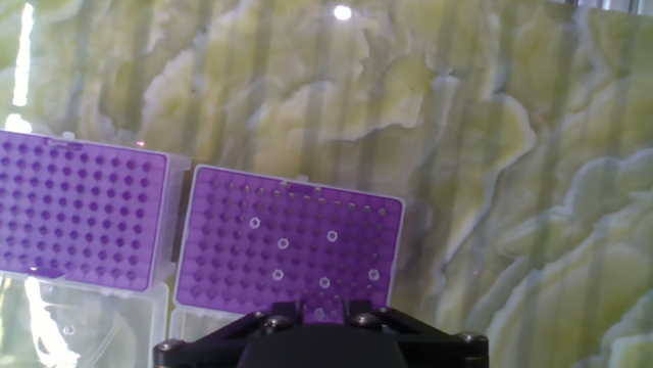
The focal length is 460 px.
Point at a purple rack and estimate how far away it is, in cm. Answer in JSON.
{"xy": [291, 240], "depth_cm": 26.0}
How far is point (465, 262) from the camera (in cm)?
30.6
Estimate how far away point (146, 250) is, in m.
0.264
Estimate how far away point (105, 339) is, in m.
0.309
